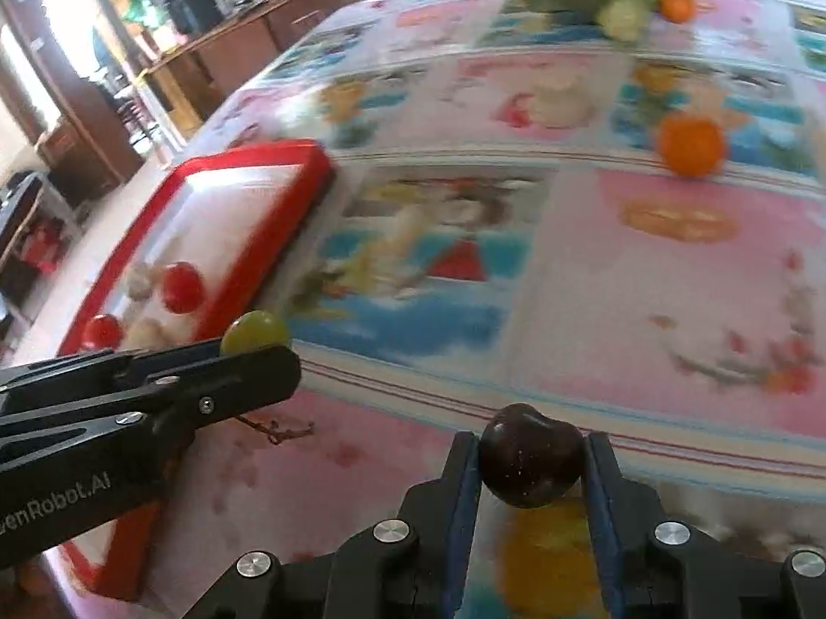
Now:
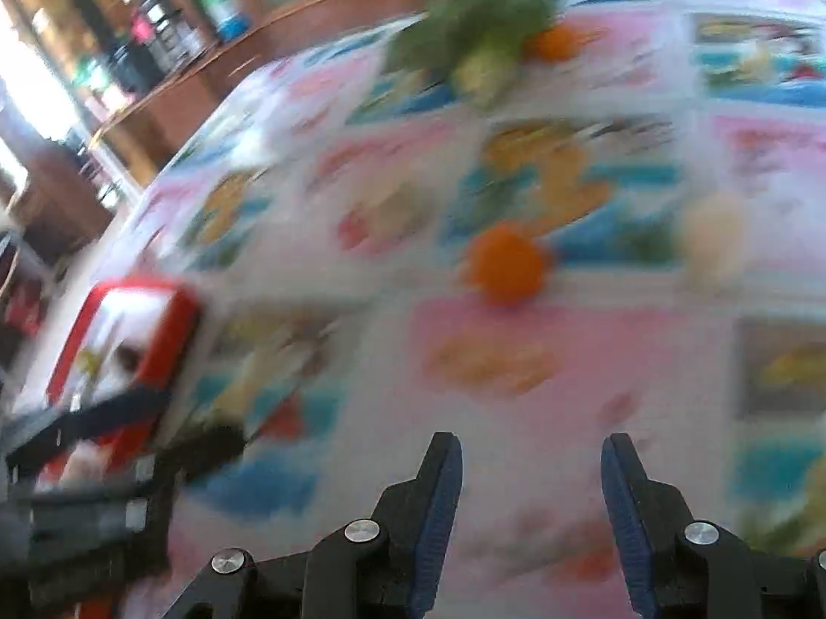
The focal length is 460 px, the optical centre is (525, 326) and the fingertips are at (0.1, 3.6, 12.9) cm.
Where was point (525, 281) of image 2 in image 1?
[713, 156]
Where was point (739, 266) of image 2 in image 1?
out of view
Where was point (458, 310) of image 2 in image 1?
[643, 179]
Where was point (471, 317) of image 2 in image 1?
[657, 184]
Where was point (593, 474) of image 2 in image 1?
[781, 306]
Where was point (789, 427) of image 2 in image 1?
out of view
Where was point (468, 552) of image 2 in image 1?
[682, 366]
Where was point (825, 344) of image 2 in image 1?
out of view
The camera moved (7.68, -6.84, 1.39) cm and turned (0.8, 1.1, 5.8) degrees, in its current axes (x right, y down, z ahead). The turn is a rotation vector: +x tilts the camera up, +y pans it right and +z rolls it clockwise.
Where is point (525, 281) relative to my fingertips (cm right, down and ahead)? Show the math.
Match in image 1: (713, 156)
Lens distortion: too large to triangulate
Depth ≈ 18.3 cm
Right of the camera = (x - centre x) * depth / focal length = (525 - 525) * 18.3 / 460 = 0.0 cm
Down from the camera = (y - centre y) * depth / focal length = (281 - 326) * 18.3 / 460 = -1.8 cm
From the fingertips = (right, down, depth) - fingertips = (0.0, -1.8, 18.3) - (0.1, 3.6, 12.9) = (-0.1, -5.4, 5.4) cm
Between the fingers? no
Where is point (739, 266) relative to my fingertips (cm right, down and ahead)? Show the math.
Match in image 1: out of view, so can't triangulate
Depth ≈ 18.7 cm
Right of the camera ≈ 9.5 cm
Down from the camera ≈ -2.7 cm
From the fingertips = (right, down, depth) - fingertips = (9.5, -2.7, 18.7) - (0.1, 3.6, 12.9) = (9.4, -6.3, 5.8) cm
Between the fingers? no
